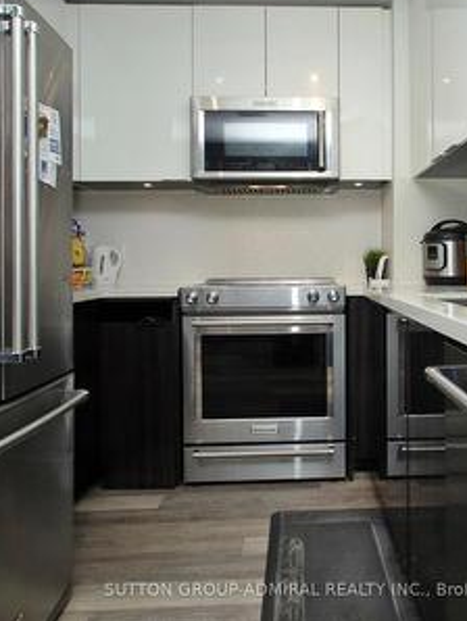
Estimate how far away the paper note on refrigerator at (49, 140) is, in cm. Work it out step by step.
Endpoints: (50, 106), (50, 187)
Physical span ≈ 19.5 cm
Apparent span = 187 − 106 = 81 px
Focal length ≈ 530 px
Depth = focal length × physical span / apparent span = 530 × 19.5 / 81 = 127.6 cm
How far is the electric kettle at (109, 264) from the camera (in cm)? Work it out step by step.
Endpoints: (106, 245), (106, 288)
Physical span ≈ 21.9 cm
Apparent span = 288 − 245 = 43 px
Depth = focal length × physical span / apparent span = 530 × 21.9 / 43 = 269.9 cm
